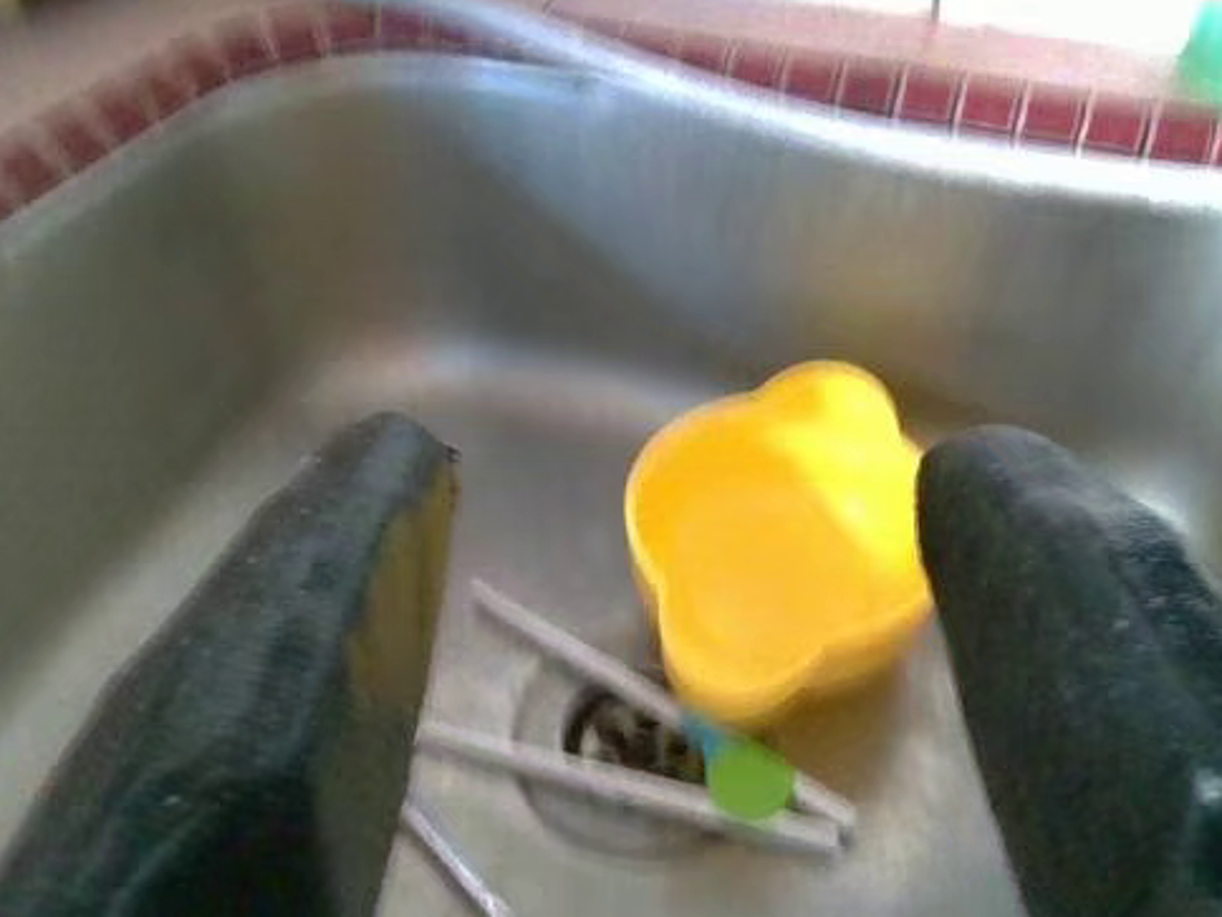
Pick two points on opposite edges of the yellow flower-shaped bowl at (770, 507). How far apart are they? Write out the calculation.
Real size ≈ 10.6 cm
Edge pixels: (723, 399), (850, 691)
Size in pixels = √((850 - 723)² + (691 - 399)²) = 318 px
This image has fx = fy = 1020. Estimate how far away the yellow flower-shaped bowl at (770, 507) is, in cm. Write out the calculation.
Depth = focal length · real size / size in pixels = 1020 · 10.6 / 318 = 34.0 cm
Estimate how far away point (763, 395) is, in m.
0.35
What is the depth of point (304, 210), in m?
0.38
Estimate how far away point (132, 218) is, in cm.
32.2
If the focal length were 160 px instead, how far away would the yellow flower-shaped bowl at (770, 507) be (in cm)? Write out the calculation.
Depth = focal length · real size / size in pixels = 160 · 10.6 / 318 = 5.3 cm
